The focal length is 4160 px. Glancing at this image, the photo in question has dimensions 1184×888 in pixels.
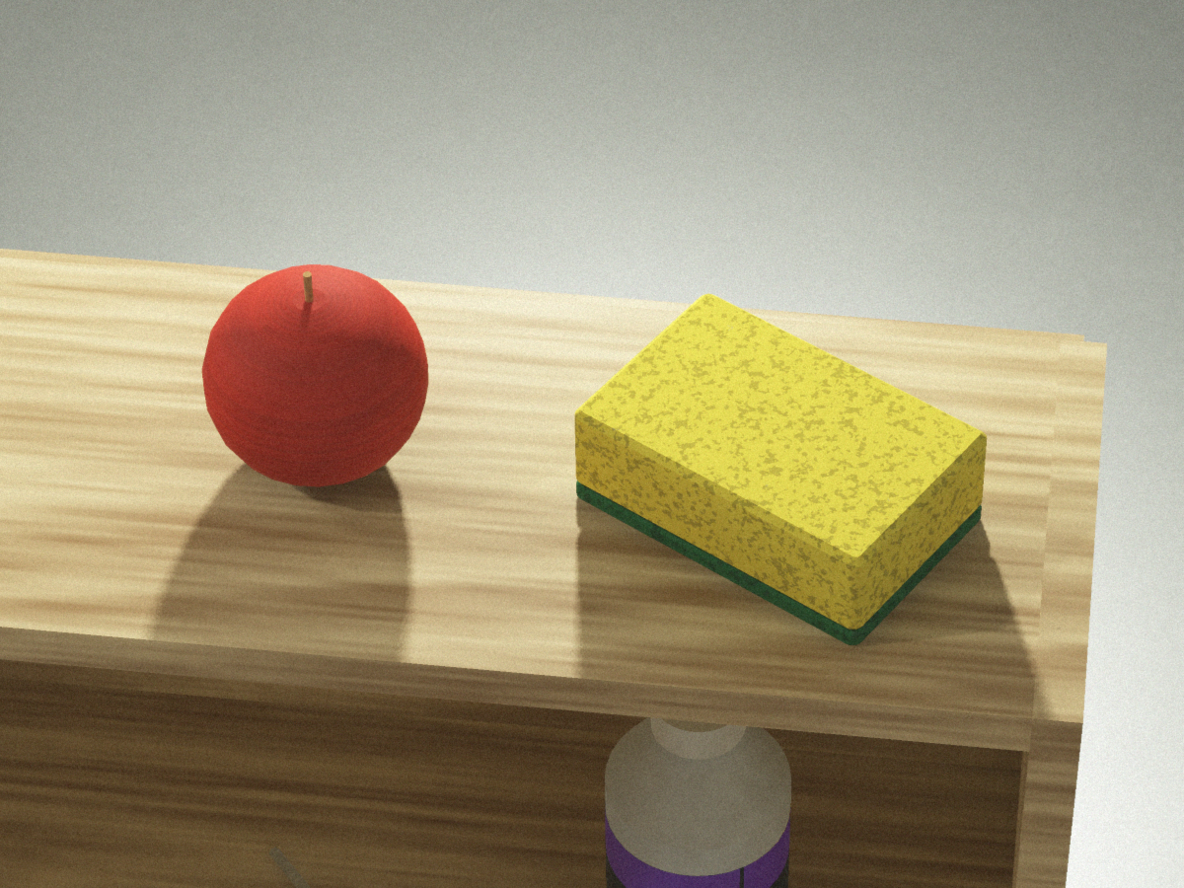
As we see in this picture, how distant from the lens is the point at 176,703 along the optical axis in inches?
58.34

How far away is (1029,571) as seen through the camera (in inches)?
48.76

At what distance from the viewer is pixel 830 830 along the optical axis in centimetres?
143.7

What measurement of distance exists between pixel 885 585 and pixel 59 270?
30.1 cm

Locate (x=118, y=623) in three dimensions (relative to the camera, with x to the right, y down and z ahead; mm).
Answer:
(-140, 53, 1229)

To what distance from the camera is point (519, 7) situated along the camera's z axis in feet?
6.904

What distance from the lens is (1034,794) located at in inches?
48.05

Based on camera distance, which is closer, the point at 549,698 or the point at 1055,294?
the point at 549,698

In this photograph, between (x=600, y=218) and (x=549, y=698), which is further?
(x=600, y=218)

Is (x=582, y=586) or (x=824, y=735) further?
(x=824, y=735)

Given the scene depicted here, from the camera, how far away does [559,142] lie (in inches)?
79.94

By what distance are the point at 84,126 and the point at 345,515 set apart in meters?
0.823

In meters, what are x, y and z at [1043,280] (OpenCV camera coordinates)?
(0.212, -0.077, 1.956)

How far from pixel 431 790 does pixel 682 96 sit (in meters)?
0.677

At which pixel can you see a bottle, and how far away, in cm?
(697, 807), 131.2 cm

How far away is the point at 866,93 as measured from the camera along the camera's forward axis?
205.4cm

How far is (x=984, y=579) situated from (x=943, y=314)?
71.3 cm

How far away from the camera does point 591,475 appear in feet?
4.100
